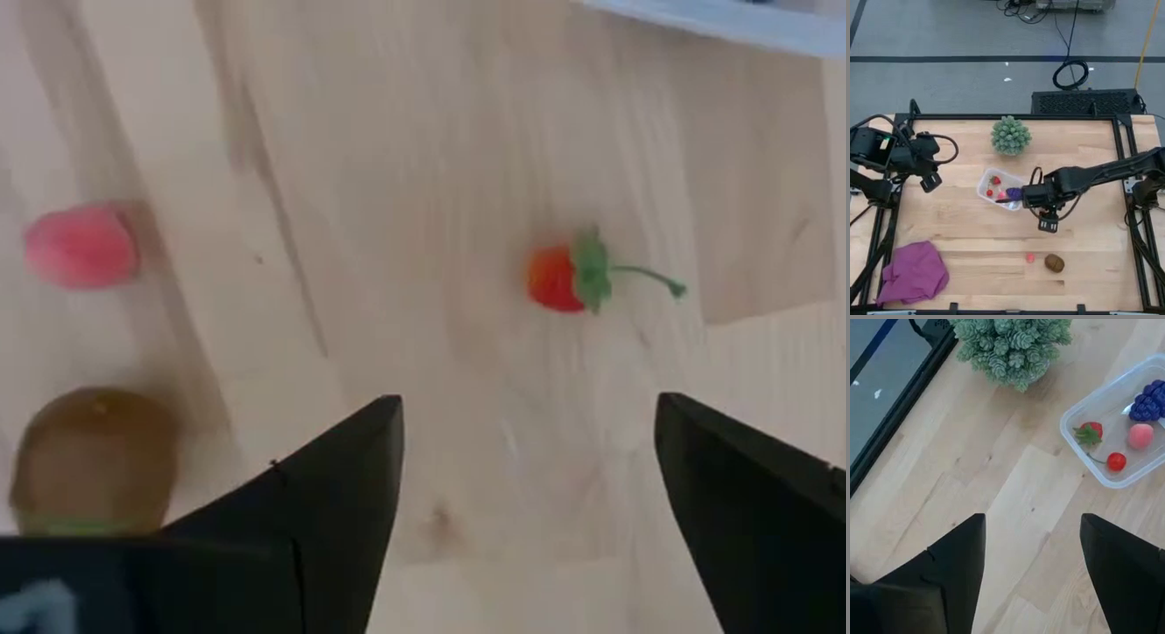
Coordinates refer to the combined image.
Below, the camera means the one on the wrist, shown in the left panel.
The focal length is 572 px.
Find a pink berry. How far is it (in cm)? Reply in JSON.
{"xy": [80, 243], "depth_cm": 18.7}
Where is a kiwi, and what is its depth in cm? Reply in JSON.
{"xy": [92, 460], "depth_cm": 19.1}
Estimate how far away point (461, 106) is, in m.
0.193
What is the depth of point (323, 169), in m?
0.200
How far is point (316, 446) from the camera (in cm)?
8.1
